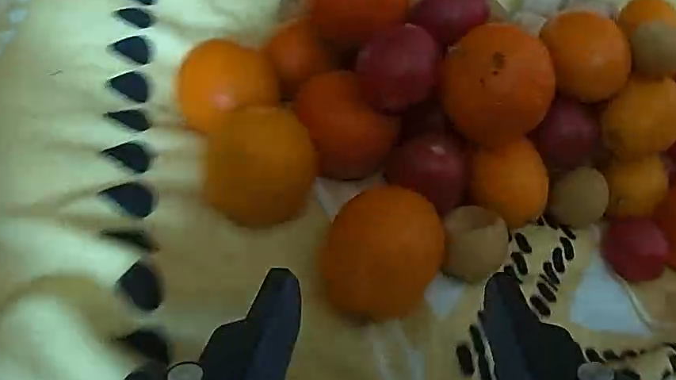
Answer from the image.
Could you tell me whether the orange @ x=383, y=245 would fit into a gap 5 cm wide?
Options: Yes | No
Yes
What's the z-distance of the orange @ x=383, y=245 from the camera?
Options: 40.3 cm | 71.3 cm | 22.8 cm | 12.9 cm
12.9 cm
How far into the scene is the yellow patterned bedspread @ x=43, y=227, counting from the camera?
Options: 21.0 cm | 11.3 cm
11.3 cm
